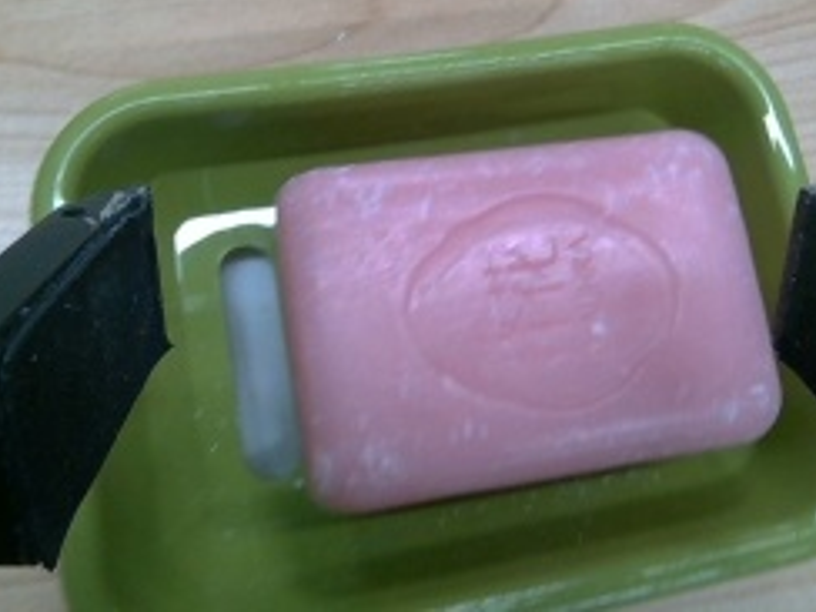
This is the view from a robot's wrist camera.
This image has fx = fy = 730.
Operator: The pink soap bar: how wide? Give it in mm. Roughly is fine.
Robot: My estimate is 49 millimeters.
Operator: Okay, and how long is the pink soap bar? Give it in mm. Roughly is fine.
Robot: Somewhere around 71 millimeters.
